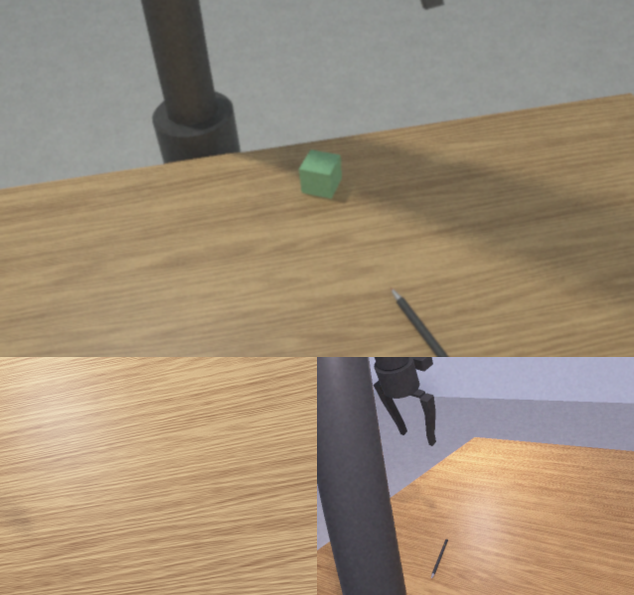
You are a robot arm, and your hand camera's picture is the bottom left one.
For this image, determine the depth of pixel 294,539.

0.435m.

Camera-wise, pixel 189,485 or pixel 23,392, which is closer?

Pixel 189,485.

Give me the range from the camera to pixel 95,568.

0.433m.

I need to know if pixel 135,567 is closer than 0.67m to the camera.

Yes.

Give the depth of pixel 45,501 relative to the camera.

0.470m.

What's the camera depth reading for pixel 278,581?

0.418m.

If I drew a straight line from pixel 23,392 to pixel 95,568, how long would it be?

0.251m.

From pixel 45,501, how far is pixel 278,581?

0.253m.

